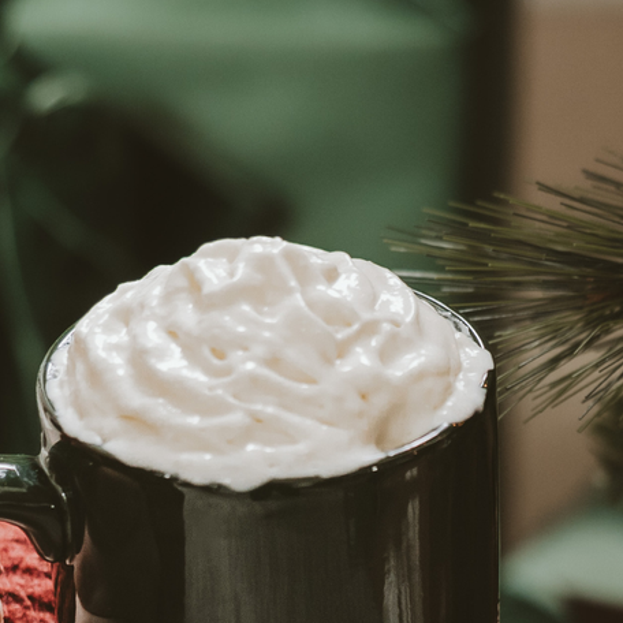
Q: What's the camera depth reading for the ceramic mug handle at (11,506)?
A: Close to 17.2 inches.
Q: I'd like the distance from the camera to the whipped cream topping at (264,365).
A: I'd estimate 16.6 inches.
Q: 40 inches: is the hot drink in mug at (264,558) farther than that from the camera?
A: no
